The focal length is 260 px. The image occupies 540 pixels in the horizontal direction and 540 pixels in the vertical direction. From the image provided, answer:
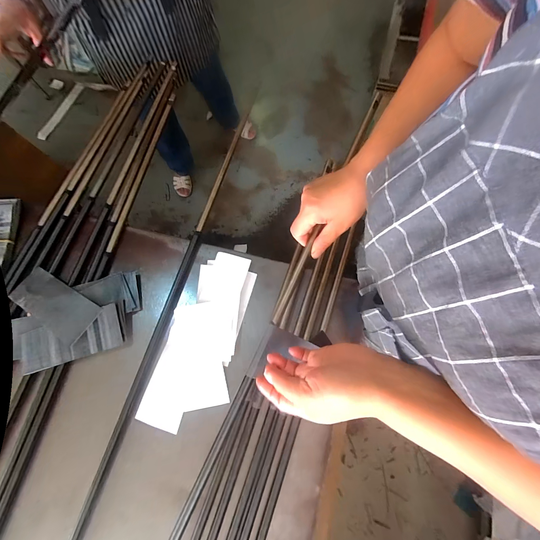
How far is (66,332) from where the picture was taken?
0.419 m

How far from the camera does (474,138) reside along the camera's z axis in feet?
0.532

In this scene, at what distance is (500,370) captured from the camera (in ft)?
0.543

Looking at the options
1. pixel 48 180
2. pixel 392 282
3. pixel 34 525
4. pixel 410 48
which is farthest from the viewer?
pixel 48 180

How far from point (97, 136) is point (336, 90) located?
134.8 centimetres

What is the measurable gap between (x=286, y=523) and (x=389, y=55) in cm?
201.2

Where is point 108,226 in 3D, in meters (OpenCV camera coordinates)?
(-0.298, -0.081, 0.485)

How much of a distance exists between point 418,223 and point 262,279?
0.292 metres

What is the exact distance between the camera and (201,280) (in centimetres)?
45.6

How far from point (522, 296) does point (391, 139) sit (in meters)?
0.226

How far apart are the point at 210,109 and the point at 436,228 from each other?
1535 millimetres

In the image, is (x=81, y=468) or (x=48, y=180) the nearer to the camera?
(x=81, y=468)

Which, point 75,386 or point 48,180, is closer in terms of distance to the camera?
point 75,386

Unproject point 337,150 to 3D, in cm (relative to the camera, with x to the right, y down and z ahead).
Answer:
(37.3, -65.9, 145.5)

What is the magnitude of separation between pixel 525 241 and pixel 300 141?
4.841 ft

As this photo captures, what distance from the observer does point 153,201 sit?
4.426ft

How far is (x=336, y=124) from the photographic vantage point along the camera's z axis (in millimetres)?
1452

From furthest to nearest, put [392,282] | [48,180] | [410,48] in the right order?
1. [48,180]
2. [410,48]
3. [392,282]

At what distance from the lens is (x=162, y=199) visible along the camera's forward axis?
1369 mm

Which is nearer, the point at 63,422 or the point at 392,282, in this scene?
the point at 392,282

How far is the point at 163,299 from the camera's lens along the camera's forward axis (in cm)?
45.4

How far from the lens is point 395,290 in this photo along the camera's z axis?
0.807 feet

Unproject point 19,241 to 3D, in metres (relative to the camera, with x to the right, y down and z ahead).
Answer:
(-0.467, -0.054, 0.491)
